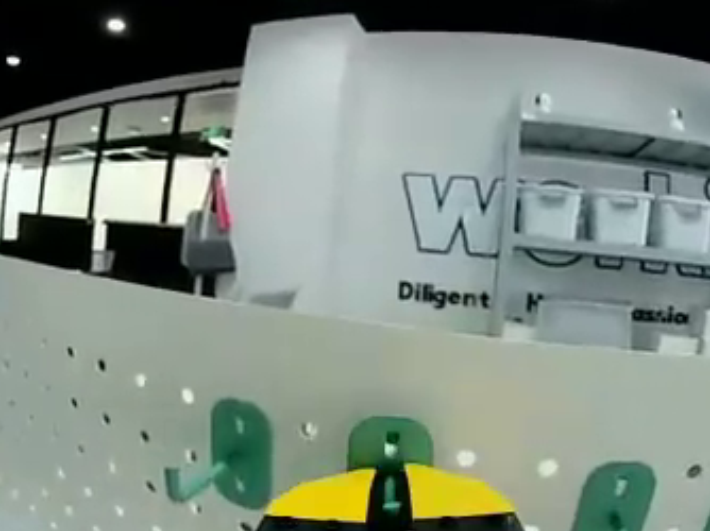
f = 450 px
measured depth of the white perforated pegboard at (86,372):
0.2 metres
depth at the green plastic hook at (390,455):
0.1 metres
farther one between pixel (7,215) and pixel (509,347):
pixel (7,215)
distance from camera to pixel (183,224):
3.6 metres
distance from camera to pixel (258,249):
2.6 metres
